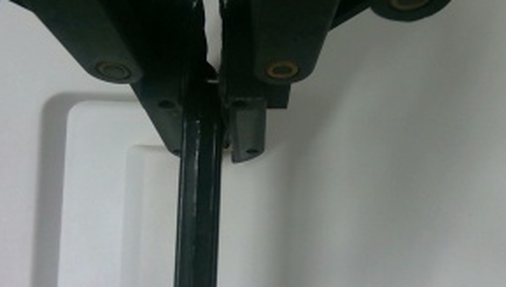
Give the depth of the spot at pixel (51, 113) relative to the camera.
115 mm

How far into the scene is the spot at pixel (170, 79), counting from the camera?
76 mm

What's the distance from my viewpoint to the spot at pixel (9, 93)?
118 mm

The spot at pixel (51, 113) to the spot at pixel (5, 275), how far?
49 mm

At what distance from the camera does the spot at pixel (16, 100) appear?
117 mm

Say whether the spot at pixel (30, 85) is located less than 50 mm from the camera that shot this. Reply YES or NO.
NO

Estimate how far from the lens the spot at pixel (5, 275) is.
109 mm

